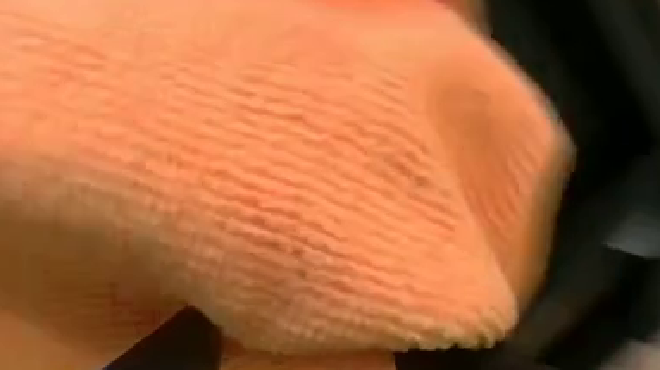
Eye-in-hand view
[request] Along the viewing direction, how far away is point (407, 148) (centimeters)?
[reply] 9.6 cm
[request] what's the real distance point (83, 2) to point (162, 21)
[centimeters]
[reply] 1.4 cm
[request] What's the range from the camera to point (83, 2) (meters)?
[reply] 0.095 m
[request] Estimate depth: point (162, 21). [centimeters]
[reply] 9.7 cm
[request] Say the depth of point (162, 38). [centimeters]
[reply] 9.6 cm
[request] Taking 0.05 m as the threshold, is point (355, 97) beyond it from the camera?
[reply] yes
